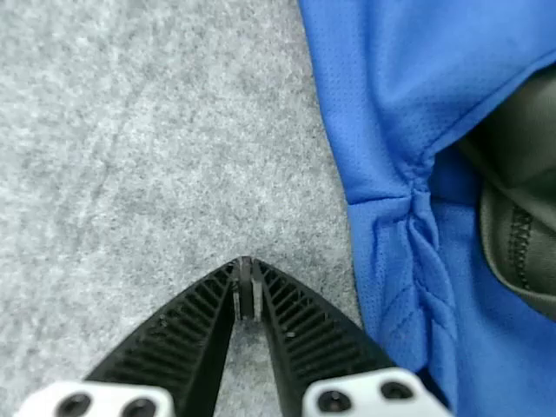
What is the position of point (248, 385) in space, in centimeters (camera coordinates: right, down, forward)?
(-0.6, 5.7, 12.3)

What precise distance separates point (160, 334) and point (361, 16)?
3.80 inches

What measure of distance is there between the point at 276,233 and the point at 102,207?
55mm

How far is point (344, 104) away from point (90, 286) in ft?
0.31

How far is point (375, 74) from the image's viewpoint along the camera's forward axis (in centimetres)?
10.5

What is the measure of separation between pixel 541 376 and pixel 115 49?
6.60 inches

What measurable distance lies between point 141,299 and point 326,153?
74mm

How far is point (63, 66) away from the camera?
123 millimetres

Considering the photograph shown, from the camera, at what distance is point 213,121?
124 mm

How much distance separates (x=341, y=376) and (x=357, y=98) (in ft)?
0.23

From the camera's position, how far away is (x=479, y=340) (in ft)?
0.40

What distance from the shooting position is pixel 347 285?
125 millimetres

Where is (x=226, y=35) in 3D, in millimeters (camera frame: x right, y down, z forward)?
(-13, -53, 125)

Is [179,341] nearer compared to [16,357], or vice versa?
[179,341]

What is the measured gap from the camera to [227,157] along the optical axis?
0.12m

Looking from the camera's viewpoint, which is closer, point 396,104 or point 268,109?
point 396,104

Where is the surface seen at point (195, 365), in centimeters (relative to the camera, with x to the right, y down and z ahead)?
(-1.5, 3.3, 8.1)

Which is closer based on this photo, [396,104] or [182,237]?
[396,104]

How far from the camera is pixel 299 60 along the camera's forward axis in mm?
126

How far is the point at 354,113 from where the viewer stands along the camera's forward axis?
0.360ft

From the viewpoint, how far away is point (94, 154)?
0.12 meters
